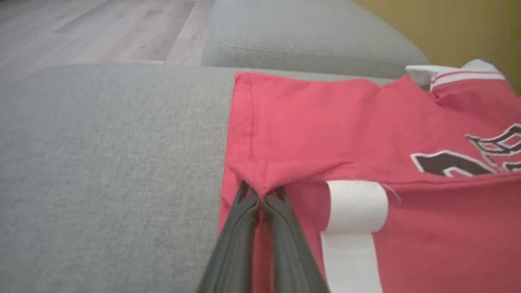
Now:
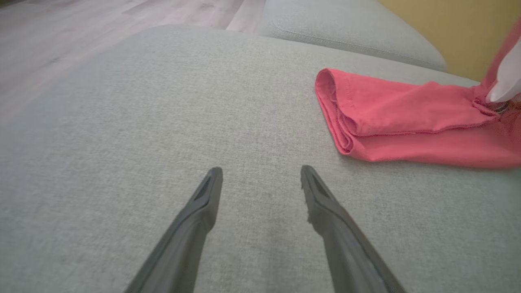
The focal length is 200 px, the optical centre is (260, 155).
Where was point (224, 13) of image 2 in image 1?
[175, 19]
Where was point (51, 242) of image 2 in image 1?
out of view
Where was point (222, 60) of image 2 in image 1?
[89, 158]
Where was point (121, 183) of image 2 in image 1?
out of view
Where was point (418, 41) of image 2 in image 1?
[395, 40]
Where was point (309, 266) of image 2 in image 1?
out of view
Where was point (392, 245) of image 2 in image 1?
out of view
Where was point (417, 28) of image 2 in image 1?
[388, 20]
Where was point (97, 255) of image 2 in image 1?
out of view
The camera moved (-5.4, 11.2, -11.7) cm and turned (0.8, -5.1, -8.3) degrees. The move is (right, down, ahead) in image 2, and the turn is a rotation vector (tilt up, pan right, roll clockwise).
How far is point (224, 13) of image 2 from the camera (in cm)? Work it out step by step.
Match in image 1: (175, 19)
Lens distortion: small
With the camera's turn undone = (175, 19) rotated by (-0.8, 5.1, 8.3) degrees = (215, 18)
Shift in x = 215 - 224 = -9 px, too small to triangulate
Depth by eye ≈ 156.9 cm
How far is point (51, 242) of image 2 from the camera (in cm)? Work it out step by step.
Match in image 1: out of view, so can't triangulate
Depth by eye ≈ 11.3 cm
